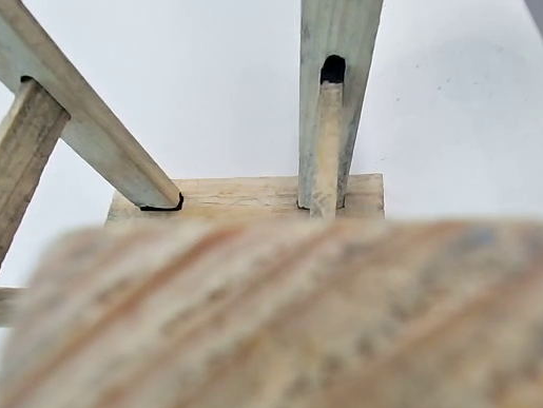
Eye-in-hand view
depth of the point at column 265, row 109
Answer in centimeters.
31.4cm.
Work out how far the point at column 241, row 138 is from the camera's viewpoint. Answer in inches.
11.9in.
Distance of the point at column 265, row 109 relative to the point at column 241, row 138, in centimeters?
3.9cm.
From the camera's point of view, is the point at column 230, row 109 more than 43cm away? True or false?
False.
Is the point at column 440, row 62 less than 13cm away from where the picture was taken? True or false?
False.
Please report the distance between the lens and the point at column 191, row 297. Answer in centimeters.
5.6cm.
